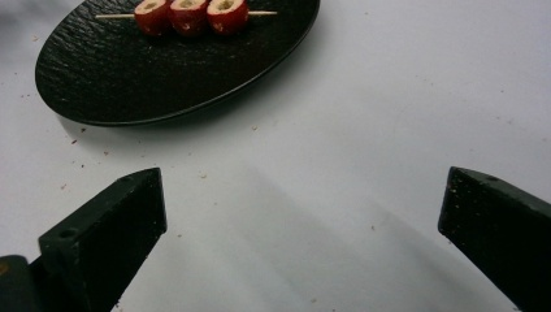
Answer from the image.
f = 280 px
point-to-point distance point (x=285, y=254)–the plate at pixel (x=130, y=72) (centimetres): 16.3
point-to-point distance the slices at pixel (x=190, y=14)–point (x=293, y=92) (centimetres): 9.5
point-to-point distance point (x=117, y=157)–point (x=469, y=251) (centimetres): 17.3
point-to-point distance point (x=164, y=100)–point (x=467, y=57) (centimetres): 17.9
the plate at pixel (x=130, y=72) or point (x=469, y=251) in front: point (x=469, y=251)
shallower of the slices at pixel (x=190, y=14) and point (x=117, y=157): point (x=117, y=157)
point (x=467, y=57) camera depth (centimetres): 16.5
